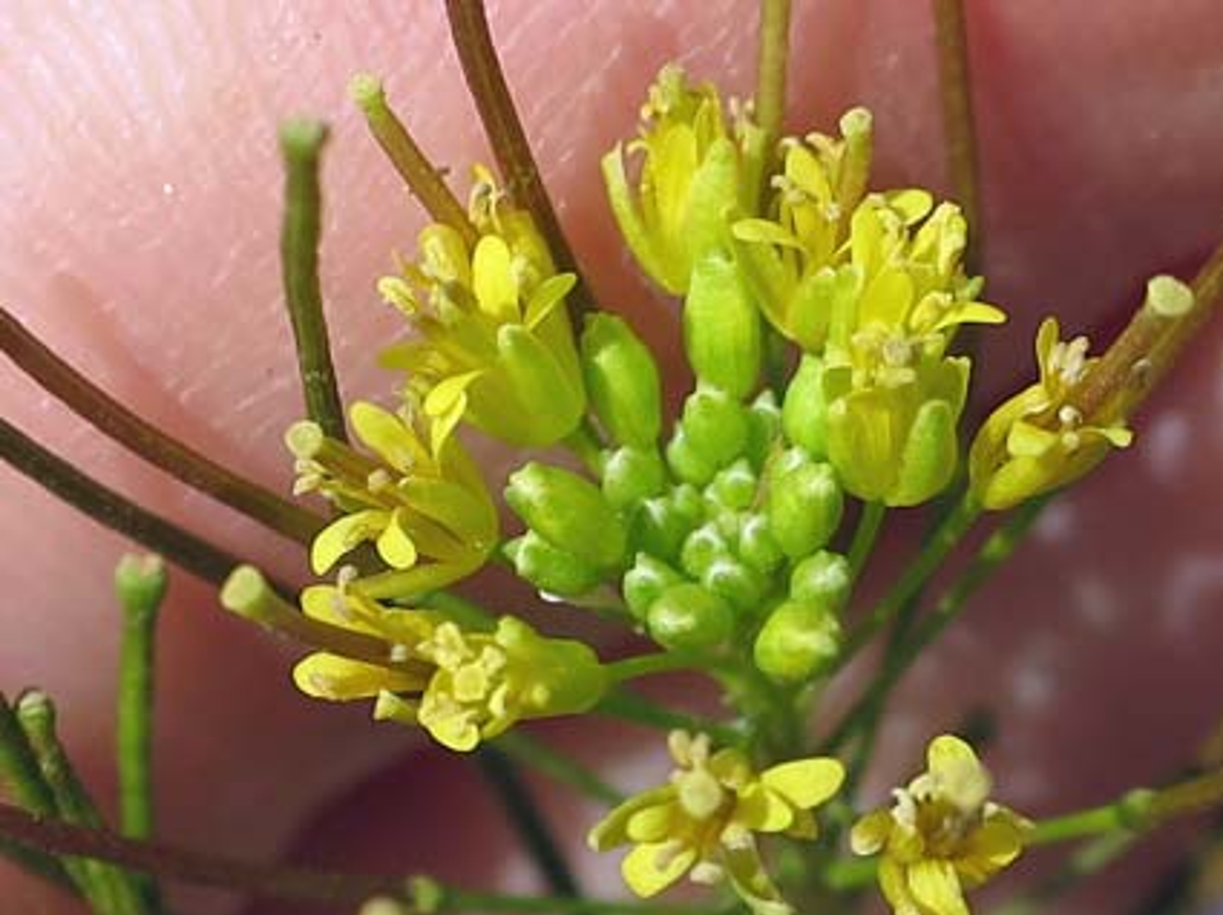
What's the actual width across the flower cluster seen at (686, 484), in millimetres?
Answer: 13
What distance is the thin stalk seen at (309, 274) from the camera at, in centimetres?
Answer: 4.9
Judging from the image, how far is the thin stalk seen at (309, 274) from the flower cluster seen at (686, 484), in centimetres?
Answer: 0.7
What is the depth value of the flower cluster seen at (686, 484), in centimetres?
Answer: 5.2
